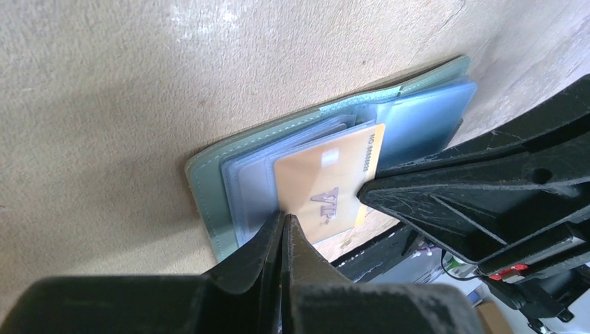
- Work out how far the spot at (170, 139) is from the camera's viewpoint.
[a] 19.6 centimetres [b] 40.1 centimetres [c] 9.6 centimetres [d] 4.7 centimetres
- c
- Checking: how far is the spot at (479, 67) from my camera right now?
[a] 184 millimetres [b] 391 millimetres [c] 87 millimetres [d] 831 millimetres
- a
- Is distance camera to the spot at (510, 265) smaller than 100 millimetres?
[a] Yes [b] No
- b
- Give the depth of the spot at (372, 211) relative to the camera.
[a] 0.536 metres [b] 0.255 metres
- b
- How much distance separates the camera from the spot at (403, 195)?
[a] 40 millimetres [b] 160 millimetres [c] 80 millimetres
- b
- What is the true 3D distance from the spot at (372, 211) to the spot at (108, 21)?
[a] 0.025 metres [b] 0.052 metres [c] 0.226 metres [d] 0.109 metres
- c
